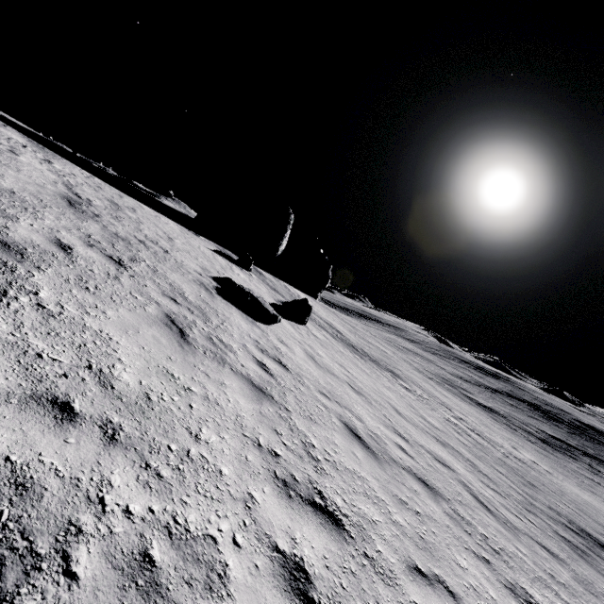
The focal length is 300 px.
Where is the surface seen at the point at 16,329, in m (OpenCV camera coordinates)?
(-2.69, 0.26, 2.85)

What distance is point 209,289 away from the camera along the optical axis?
9.32m

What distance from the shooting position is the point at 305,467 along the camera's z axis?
3943mm

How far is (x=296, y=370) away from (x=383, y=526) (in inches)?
165

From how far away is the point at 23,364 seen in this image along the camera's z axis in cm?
254

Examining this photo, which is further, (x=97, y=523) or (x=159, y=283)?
(x=159, y=283)

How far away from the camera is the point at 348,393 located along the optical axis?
9.21m

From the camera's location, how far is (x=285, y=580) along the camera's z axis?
2314 mm

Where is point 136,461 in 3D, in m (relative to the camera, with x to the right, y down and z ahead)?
(-1.32, 1.27, 2.40)

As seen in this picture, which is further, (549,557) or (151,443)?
(549,557)

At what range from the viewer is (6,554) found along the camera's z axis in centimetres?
148

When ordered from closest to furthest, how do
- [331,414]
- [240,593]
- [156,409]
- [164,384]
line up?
[240,593] → [156,409] → [164,384] → [331,414]

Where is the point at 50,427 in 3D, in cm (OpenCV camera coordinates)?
(-184, 91, 221)

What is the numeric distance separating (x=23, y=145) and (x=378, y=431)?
48.9 ft

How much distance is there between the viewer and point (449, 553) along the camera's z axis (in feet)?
14.3

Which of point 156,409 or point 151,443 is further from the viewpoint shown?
point 156,409

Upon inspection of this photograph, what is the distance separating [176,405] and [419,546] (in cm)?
371

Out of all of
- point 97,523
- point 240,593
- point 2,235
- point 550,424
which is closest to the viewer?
point 97,523

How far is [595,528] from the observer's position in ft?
42.0

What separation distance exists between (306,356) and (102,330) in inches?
275

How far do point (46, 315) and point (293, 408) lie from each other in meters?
3.84

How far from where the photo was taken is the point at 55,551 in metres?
1.61

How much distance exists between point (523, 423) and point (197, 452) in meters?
39.1
